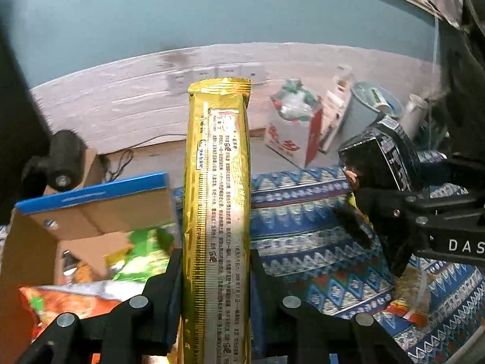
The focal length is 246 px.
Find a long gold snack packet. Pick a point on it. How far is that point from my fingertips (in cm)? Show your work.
Where the fingertips would meet: pixel (212, 256), depth ≈ 13.1 cm
Long gold snack packet: pixel (218, 202), depth ≈ 10.9 cm
Forward = object depth − fingertip depth = 10.9 − 13.1 = -2.2 cm
Right of the fingertips ≈ 0.3 cm
Down from the fingertips ≈ -3.0 cm
Distance = √(forward² + right² + down²) = √((-2.2)² + 0.3² + (-3.0)²) = 3.7 cm
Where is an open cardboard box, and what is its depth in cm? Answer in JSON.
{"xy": [30, 242], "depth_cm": 27.3}
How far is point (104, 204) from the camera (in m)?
0.291
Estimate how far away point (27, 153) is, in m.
0.652
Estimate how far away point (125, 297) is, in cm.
20.0
